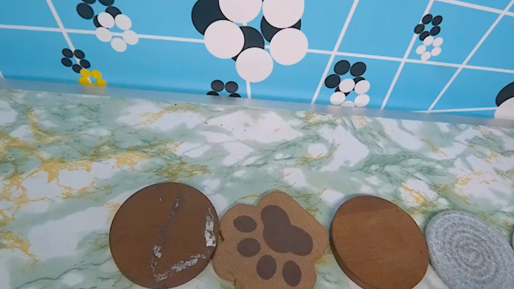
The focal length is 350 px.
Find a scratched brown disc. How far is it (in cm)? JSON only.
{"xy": [163, 234], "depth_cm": 36.3}
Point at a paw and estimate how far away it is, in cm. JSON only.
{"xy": [269, 247], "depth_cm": 37.3}
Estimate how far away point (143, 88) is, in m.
0.539
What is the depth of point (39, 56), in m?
0.493
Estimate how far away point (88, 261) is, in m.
0.348
